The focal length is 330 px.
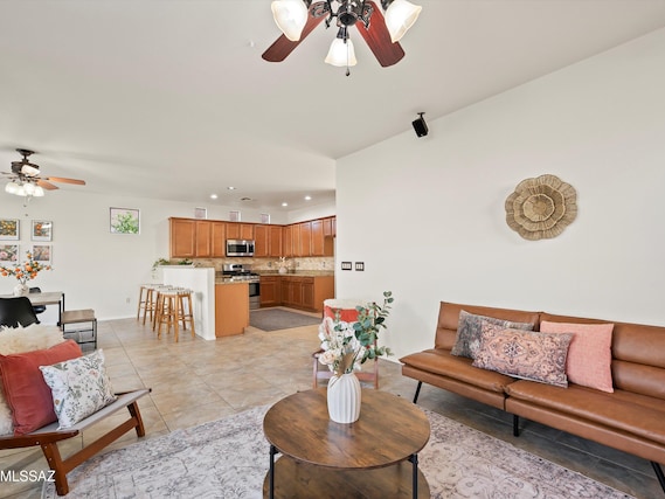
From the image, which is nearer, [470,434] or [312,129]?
[470,434]

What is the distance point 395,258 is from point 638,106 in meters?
2.47

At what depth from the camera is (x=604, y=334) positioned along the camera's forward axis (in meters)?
2.29

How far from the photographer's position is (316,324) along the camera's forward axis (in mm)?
6319

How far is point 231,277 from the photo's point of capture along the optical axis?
27.2 ft

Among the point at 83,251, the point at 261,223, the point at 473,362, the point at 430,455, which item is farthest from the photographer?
the point at 261,223

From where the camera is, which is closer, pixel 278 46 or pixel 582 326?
pixel 278 46

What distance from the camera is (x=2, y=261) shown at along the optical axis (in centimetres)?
585

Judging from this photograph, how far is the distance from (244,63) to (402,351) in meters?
3.36

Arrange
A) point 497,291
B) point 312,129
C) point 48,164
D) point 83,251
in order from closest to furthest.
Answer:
1. point 497,291
2. point 312,129
3. point 48,164
4. point 83,251

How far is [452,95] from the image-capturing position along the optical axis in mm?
3104

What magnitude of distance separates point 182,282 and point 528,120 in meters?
5.88

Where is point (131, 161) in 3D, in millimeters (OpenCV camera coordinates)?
(-2968, -1292, 4788)

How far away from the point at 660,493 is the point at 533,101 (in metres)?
2.85

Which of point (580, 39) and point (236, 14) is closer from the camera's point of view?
point (236, 14)

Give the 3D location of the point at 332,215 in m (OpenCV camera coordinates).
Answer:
(0.00, -0.83, 8.05)

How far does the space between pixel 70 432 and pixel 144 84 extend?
260 cm

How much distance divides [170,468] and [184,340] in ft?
11.3

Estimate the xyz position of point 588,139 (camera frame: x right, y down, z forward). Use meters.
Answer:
(2.01, -0.86, 2.61)

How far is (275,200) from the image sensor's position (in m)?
8.04

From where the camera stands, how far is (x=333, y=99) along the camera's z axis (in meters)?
3.12

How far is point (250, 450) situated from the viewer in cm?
220

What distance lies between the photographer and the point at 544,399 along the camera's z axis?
6.83ft
